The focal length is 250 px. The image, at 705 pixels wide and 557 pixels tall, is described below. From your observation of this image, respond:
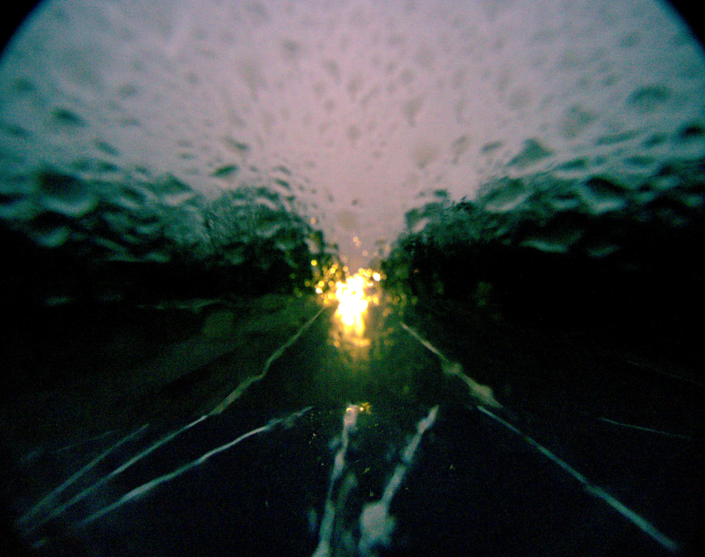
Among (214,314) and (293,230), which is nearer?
(214,314)

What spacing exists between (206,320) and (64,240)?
41774 mm

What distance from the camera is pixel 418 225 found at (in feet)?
142

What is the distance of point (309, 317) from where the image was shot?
1164cm

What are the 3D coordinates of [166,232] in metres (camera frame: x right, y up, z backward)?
(-28.61, 7.37, -37.87)

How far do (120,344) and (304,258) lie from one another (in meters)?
52.7

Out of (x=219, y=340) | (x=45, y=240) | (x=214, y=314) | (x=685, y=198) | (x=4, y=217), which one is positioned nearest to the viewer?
(x=219, y=340)

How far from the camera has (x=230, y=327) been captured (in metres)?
10.0

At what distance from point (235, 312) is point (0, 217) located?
57.1m

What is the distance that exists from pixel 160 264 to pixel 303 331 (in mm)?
36907

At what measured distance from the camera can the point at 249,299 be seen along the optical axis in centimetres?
2504

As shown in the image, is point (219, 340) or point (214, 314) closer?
point (219, 340)

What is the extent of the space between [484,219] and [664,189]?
1432cm

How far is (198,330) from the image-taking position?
9447 millimetres

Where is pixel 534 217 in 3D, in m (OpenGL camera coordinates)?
(16.34, 5.74, -22.42)

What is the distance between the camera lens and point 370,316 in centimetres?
1107

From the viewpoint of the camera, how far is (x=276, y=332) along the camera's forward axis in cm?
873

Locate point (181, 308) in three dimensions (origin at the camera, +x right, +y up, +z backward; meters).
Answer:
(-13.35, -2.09, -19.19)

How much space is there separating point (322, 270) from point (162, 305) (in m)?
51.9

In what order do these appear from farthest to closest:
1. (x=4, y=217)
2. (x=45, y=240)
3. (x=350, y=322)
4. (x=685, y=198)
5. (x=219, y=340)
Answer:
(x=4, y=217), (x=45, y=240), (x=685, y=198), (x=350, y=322), (x=219, y=340)

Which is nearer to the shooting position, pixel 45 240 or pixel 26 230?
pixel 45 240

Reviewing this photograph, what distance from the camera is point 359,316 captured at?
11.0 m

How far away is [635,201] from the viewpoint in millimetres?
19762
